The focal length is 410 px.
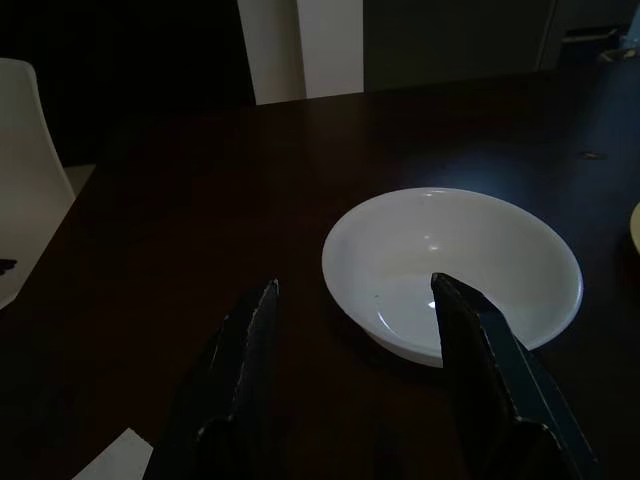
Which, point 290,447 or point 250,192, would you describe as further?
point 250,192

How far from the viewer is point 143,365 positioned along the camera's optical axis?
25.8 cm

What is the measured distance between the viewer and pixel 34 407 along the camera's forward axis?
239 mm

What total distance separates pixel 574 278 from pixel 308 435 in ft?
0.556

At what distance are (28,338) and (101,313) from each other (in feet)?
0.156

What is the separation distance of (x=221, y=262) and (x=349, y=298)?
12.7cm

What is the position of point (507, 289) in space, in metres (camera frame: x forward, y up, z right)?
(0.266, -0.033, 0.120)

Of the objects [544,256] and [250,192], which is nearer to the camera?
[544,256]

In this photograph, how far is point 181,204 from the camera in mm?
402

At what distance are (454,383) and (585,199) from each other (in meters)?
0.343

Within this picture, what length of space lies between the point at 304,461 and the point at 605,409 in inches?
6.25

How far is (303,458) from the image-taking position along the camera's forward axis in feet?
0.673

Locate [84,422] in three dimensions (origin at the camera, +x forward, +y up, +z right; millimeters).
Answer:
(229, -104, -135)

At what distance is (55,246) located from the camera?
0.365 meters

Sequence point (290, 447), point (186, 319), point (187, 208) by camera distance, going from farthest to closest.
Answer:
1. point (187, 208)
2. point (186, 319)
3. point (290, 447)

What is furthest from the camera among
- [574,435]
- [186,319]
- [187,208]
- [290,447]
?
[187,208]

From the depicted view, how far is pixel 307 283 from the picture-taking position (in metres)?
0.300

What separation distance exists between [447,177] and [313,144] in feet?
0.533

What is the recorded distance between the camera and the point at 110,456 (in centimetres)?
21.2

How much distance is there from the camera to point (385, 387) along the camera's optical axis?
23.0cm

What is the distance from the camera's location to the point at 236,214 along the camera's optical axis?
1.253 feet

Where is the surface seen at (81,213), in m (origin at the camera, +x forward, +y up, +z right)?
(0.406, 0.026, -0.242)

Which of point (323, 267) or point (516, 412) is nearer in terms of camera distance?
point (516, 412)
